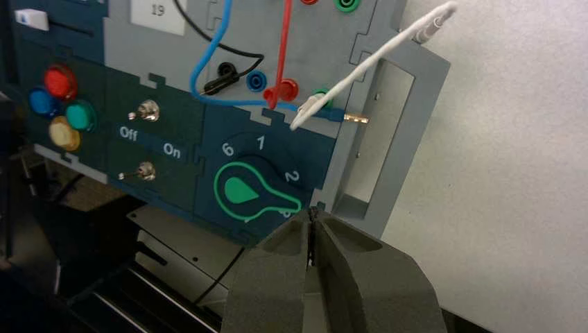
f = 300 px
Q1. Which lies at a shorter distance from the camera: the surface at [446, 146] or the surface at [352, 155]?
A1. The surface at [352, 155].

Q2. The surface at [446, 146] and the surface at [352, 155]: distance?
A2. 4.1 inches.

Q3. So which is further, the surface at [152, 268] or the surface at [351, 150]?
A3. The surface at [152, 268].

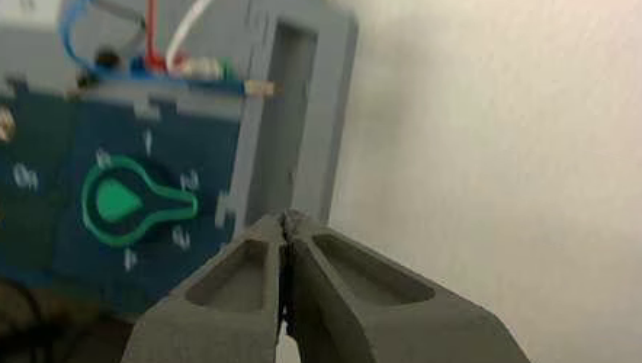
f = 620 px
Q4. Which lies at a shorter distance from the camera: the surface at [328, 296] or the surface at [222, 150]?
A4. The surface at [328, 296].

Q5. The surface at [578, 57] and the surface at [204, 0]: distance?
A5. 8.1 inches.

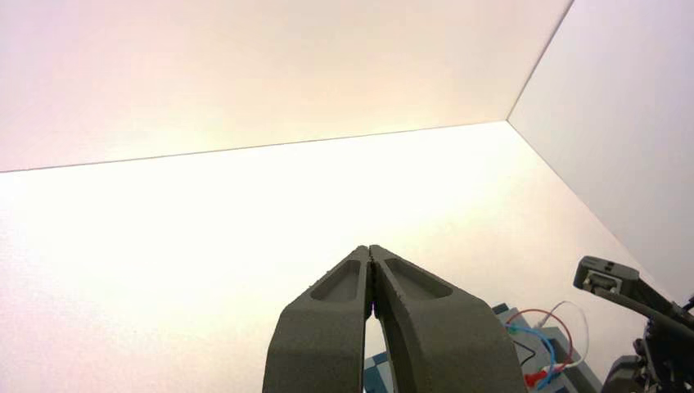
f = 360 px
Q6. Which lies at a shorter distance from the camera: the surface at [149, 272] or the surface at [644, 215]?
A6. The surface at [149, 272].

Q7. The surface at [150, 127] and the surface at [456, 124]: distance?
A7. 26.6 inches.

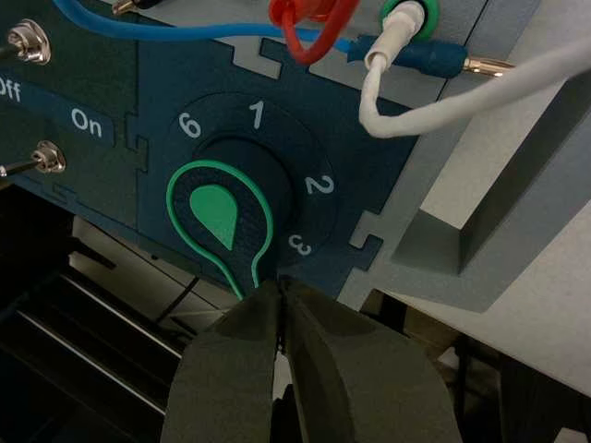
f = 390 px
Q8. Which lies at a shorter distance from the camera: the surface at [158, 53] or the surface at [453, 217]?
A8. The surface at [158, 53].

Q9. The surface at [314, 322] and the surface at [134, 143]: distance?
A9. 4.2 inches.

